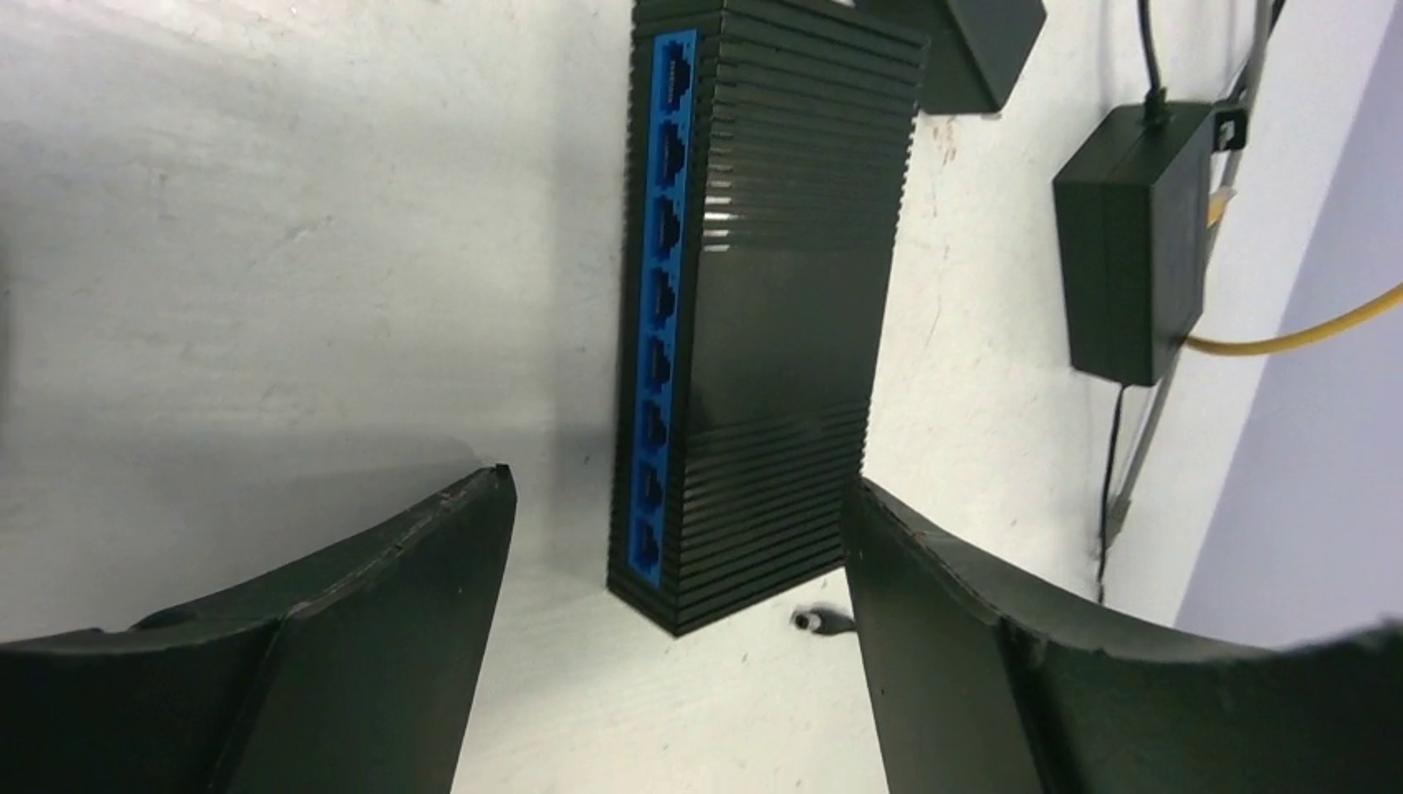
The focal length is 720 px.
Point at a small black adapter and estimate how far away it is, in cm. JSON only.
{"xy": [1132, 181], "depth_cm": 25.9}
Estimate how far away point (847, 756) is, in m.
0.299
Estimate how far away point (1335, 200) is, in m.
0.616
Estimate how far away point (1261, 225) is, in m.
0.495
